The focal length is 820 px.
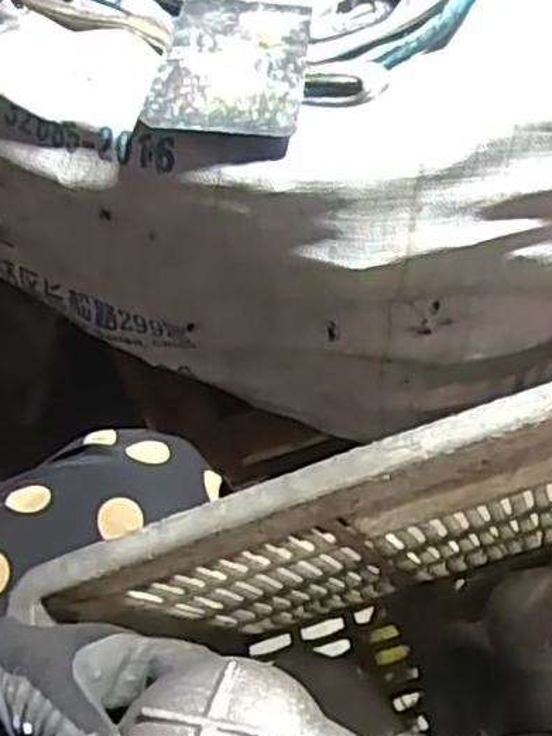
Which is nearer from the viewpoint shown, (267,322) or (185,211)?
(185,211)

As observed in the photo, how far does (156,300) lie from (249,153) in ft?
0.641

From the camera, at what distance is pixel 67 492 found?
0.472m

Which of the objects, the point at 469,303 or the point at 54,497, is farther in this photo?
the point at 469,303

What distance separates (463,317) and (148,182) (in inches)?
11.66

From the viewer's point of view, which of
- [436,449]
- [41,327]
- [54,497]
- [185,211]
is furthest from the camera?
[41,327]

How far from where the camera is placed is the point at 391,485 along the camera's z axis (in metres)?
0.374

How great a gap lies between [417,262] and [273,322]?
15.0 cm

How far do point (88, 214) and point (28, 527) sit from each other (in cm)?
30.7

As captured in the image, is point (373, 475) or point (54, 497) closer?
point (373, 475)

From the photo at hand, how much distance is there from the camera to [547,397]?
0.352 m

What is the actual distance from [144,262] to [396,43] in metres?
0.295

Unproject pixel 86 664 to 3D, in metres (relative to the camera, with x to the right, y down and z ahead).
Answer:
(-0.074, 0.115, 0.332)

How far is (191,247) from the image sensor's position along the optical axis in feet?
2.199

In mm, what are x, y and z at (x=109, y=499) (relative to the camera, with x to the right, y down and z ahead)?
(-93, 72, 465)

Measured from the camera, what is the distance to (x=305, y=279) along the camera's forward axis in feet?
2.179

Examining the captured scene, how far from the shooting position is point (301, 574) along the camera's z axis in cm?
48.8

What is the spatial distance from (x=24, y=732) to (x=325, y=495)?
0.150 meters

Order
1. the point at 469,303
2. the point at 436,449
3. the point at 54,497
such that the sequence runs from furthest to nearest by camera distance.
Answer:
the point at 469,303, the point at 54,497, the point at 436,449

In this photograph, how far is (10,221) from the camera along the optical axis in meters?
0.727

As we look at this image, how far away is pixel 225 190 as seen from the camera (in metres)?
0.608

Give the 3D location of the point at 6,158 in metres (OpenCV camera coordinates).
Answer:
(-0.227, -0.176, 0.671)

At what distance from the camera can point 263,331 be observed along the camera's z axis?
737 millimetres
